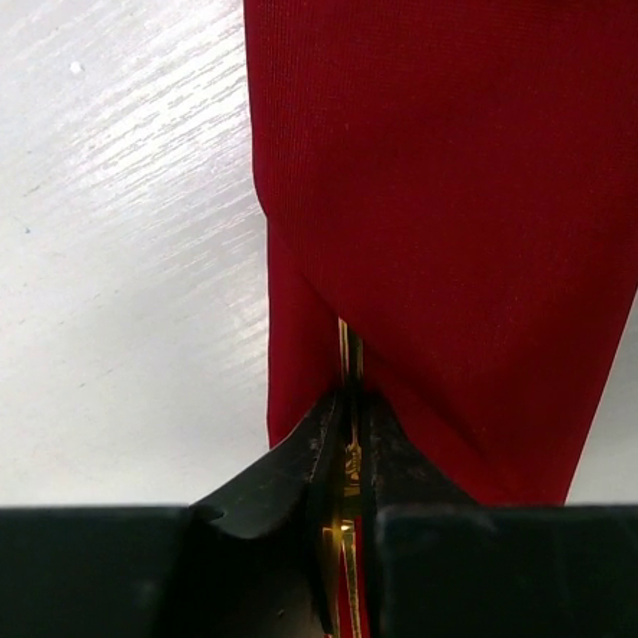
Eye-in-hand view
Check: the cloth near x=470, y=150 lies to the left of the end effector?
no

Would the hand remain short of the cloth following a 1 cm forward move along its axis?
yes

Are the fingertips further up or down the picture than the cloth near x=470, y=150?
down

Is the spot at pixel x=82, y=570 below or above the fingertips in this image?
below

